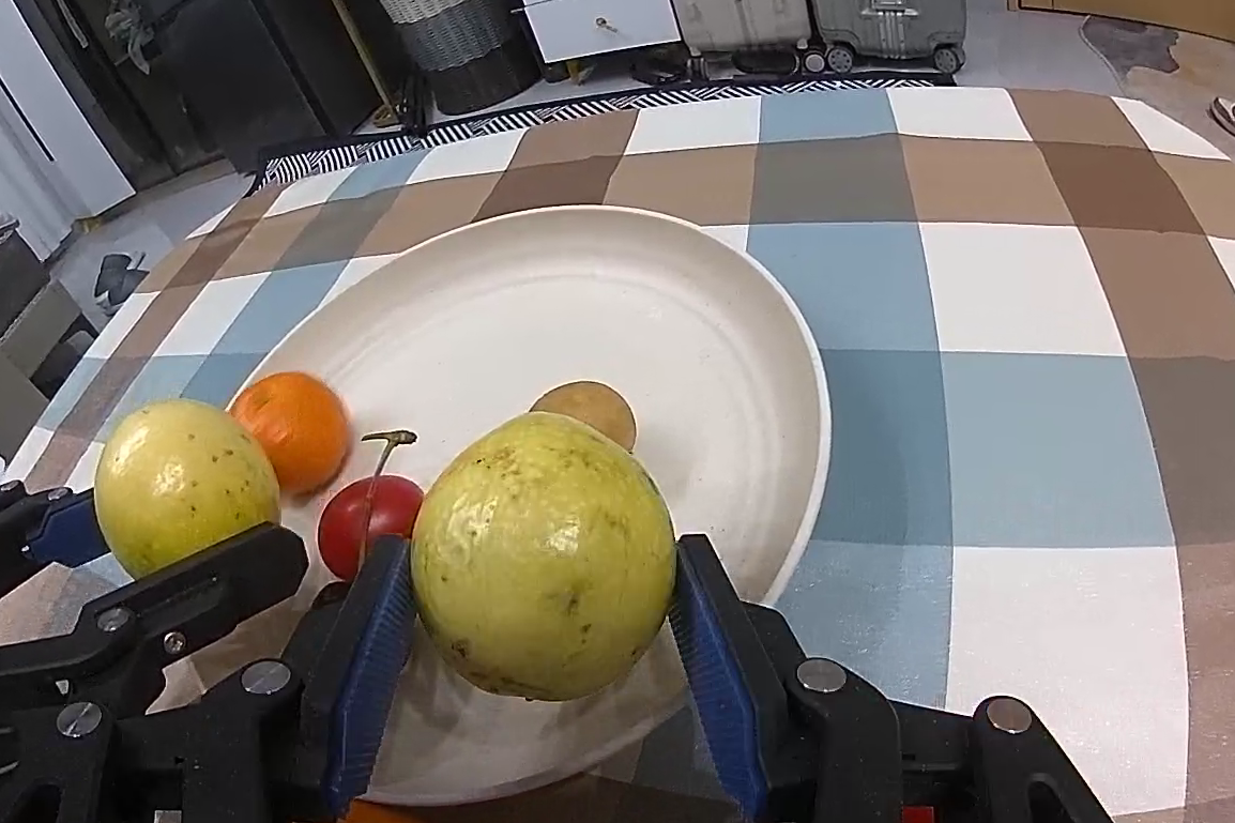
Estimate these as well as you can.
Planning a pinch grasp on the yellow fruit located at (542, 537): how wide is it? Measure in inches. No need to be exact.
2 inches.
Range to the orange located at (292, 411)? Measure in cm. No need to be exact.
22 centimetres.
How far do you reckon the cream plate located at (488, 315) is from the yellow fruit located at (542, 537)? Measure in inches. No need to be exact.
7 inches.
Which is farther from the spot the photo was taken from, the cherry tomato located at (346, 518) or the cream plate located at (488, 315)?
The cream plate.
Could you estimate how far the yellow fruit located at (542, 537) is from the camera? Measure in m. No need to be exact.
0.10 metres.
